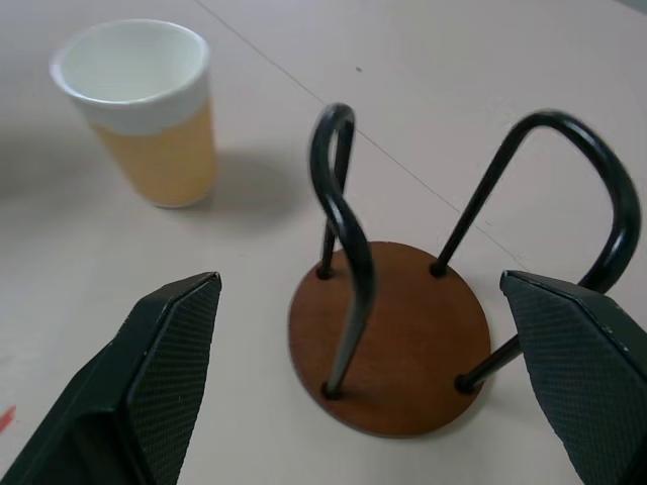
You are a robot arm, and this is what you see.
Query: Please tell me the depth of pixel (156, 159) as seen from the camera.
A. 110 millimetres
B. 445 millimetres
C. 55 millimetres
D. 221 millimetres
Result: D
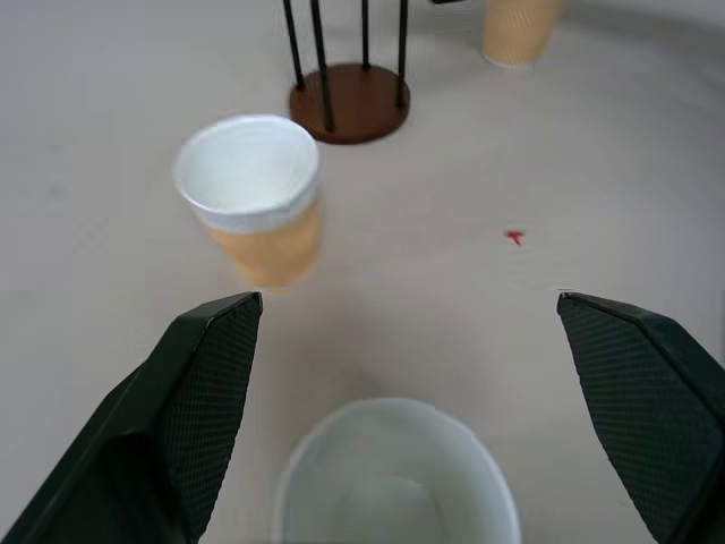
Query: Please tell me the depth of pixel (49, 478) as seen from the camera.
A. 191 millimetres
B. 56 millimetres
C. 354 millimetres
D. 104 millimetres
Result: B
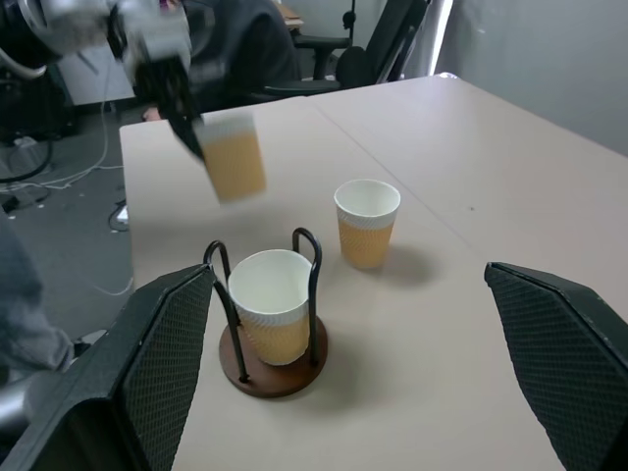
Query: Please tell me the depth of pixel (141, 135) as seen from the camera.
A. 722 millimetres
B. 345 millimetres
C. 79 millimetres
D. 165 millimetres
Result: A
